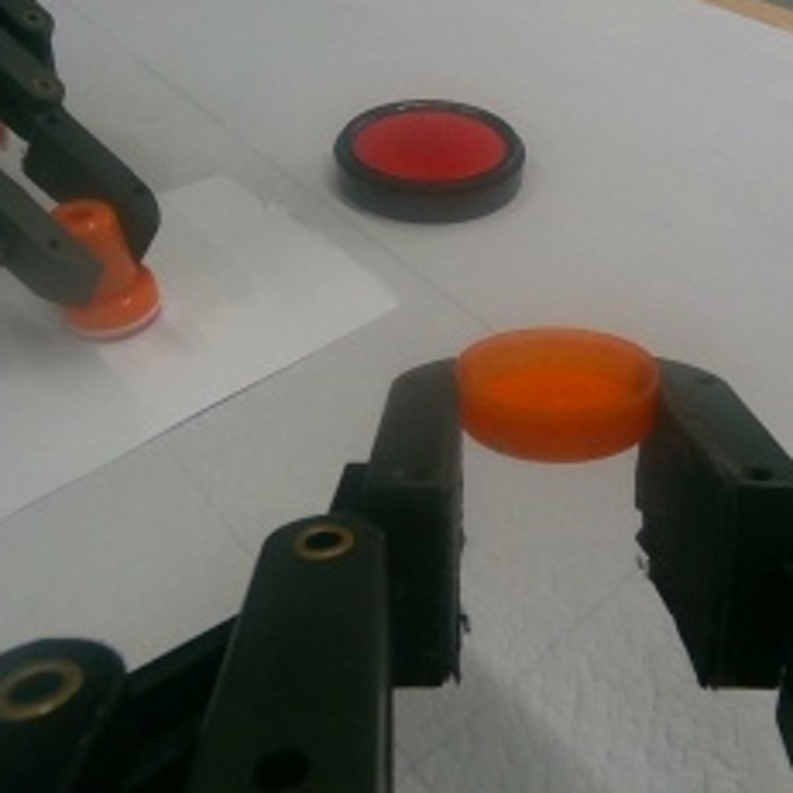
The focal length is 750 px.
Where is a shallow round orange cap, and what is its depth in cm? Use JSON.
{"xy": [571, 423], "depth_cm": 9.1}
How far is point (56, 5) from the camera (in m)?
0.372
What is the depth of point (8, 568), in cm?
15.5
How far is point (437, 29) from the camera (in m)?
0.382
